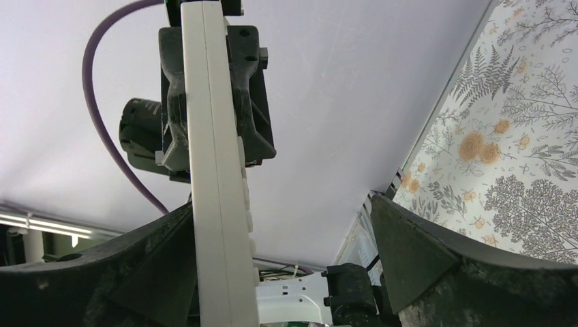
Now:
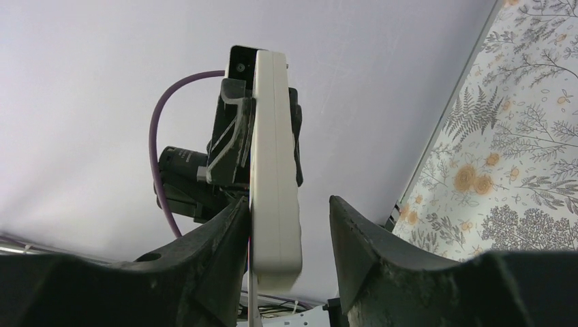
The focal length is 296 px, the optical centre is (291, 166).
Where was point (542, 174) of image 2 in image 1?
[554, 142]
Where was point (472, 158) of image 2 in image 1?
[479, 125]
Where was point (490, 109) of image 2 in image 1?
[503, 71]
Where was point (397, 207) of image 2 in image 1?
[398, 175]
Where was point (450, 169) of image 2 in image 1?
[456, 137]
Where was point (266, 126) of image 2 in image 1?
moved
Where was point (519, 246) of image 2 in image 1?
[522, 218]
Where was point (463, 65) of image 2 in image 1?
[477, 22]
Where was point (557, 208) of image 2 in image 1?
[568, 180]
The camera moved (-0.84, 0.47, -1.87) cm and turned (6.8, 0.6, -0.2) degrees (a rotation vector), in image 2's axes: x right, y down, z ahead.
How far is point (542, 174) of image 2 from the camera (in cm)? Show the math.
In image 1: (554, 142)
Lens distortion: small
Corrected for the turn = (554, 142) rotated by (-6.8, -0.6, 0.2) degrees = (548, 178)
Disparity in x = 548 − 542 = 6 px, too small to triangulate
Depth by eye ≈ 34.6 cm
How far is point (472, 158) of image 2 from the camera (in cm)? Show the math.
In image 1: (479, 125)
Lens distortion: small
Corrected for the turn = (479, 125) rotated by (-6.8, -0.6, 0.2) degrees = (473, 161)
Disparity in y = 161 − 158 = 3 px, too small to triangulate
Depth by eye ≈ 46.4 cm
